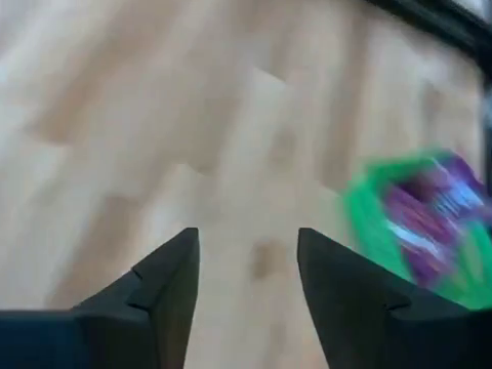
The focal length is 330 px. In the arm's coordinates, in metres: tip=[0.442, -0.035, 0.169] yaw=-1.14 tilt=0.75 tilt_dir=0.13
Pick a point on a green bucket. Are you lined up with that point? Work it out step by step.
Green bucket: at (479, 287)
Going straight down, the gripper lands at: (178, 285)
Error right in the image ≈ 0.278 m
Error up in the image ≈ -0.001 m
Image right, in the arm's axes = (cos(yaw), sin(yaw)) = (cos(-1.14), sin(-1.14)) = (0.418, -0.909)
Image up, in the arm's axes = (-sin(yaw), cos(yaw)) = (0.909, 0.418)
Move = error right × image right + error up × image up = 0.278 × (0.418, -0.909) + (-0.001) × (0.909, 0.418) = (0.115, -0.253) m
Goal = tip + move = (0.442, -0.035) + (0.115, -0.253) = (0.557, -0.288) m
Length of the move = √(0.115² + (-0.253)²) = 0.278 m
Lined up (within 0.02 m)? 0.278 ≥ 0.02, so no
